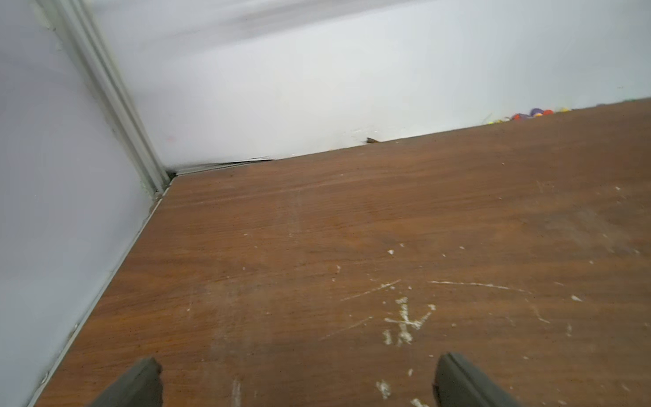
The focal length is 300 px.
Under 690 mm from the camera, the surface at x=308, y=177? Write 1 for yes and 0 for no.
1

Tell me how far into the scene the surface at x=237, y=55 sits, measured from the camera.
Its depth is about 41.2 cm.

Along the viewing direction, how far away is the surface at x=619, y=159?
I'd say 34.9 cm.

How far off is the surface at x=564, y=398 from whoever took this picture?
About 19.3 cm from the camera.

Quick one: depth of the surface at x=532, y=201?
Depth: 31.8 cm.

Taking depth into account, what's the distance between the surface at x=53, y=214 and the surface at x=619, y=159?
Just about 62.6 cm.

